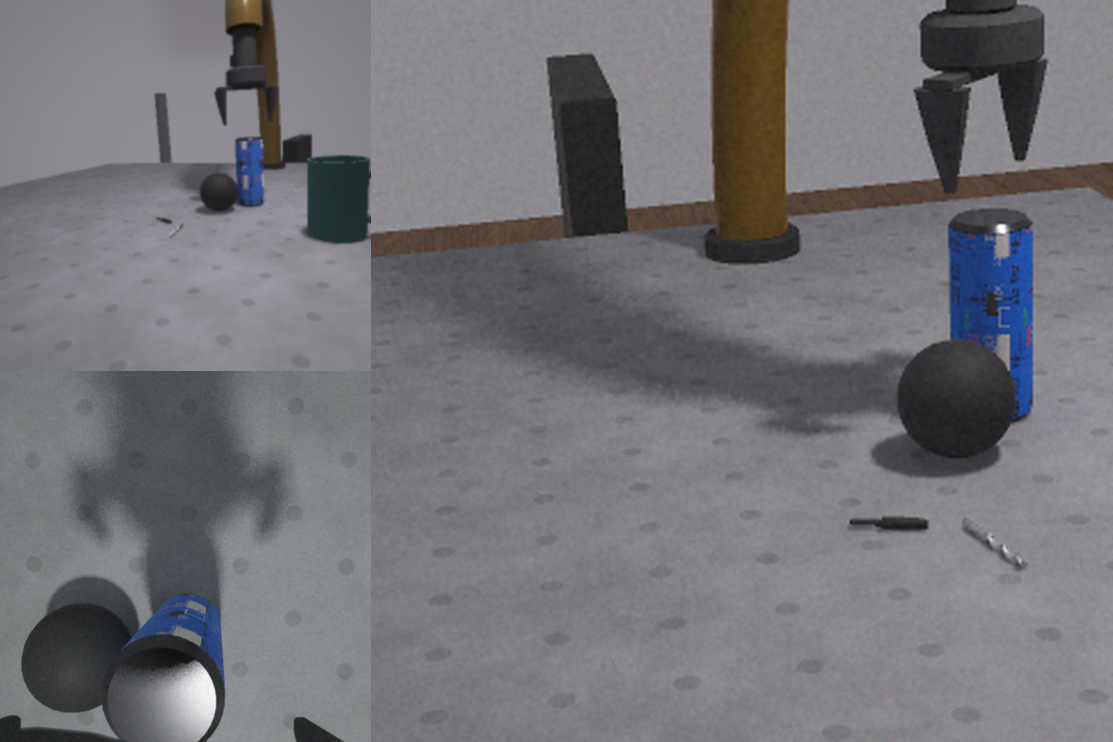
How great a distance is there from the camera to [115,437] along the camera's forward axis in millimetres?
276

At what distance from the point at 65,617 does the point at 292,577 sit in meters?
0.17

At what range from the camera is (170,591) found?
0.907ft

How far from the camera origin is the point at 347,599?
26.4cm

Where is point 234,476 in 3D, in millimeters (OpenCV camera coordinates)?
(39, -63, 269)

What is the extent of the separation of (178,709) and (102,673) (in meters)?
0.09

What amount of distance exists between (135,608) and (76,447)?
5.42 inches

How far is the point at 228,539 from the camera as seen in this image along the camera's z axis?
0.889 ft

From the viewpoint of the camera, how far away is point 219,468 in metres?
0.27

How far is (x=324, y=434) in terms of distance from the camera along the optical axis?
0.26 m

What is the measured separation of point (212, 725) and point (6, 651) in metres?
0.22

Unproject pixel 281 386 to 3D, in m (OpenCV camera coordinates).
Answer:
(0.075, -0.132, 0.263)

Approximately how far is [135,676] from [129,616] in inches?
5.47

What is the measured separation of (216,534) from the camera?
0.27 m

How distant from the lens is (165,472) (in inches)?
10.77

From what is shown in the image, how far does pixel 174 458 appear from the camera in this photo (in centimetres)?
27.3

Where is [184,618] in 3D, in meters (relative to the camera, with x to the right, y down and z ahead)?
(0.000, 0.033, 0.182)
